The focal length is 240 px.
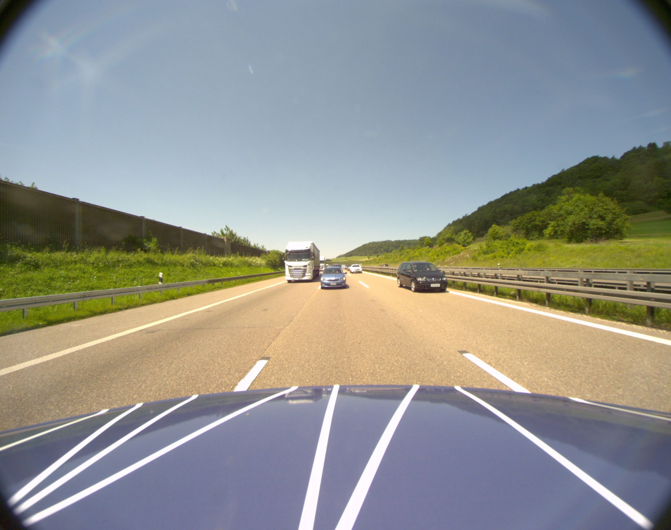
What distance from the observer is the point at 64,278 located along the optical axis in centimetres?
1091

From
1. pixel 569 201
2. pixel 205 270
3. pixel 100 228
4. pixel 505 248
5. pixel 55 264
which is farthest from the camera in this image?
pixel 569 201

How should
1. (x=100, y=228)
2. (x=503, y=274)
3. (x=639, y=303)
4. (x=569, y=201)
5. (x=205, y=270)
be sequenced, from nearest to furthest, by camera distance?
(x=639, y=303) → (x=503, y=274) → (x=100, y=228) → (x=205, y=270) → (x=569, y=201)

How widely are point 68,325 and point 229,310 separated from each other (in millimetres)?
4538

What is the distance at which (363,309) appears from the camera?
28.7 feet

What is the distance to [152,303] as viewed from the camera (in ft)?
36.1

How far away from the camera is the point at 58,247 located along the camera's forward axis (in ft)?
42.8

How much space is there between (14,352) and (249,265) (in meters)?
32.4

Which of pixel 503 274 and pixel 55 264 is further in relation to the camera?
pixel 55 264

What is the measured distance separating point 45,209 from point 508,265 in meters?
52.4

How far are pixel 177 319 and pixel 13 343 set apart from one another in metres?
3.33

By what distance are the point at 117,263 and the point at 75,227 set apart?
297cm

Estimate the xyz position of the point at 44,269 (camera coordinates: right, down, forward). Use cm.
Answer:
(-1343, 6, 1080)

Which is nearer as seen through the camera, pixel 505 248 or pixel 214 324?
pixel 214 324

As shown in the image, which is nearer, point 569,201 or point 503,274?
point 503,274

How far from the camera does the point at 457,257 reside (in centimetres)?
6391

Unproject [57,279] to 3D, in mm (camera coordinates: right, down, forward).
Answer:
(-12703, 562, 10723)

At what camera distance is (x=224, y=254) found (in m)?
34.2

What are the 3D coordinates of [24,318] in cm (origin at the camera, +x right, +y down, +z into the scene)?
(-896, 146, 676)

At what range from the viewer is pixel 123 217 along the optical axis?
17243 mm

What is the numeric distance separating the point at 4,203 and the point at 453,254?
7756cm

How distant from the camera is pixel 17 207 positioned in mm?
11412

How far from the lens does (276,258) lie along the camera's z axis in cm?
5019
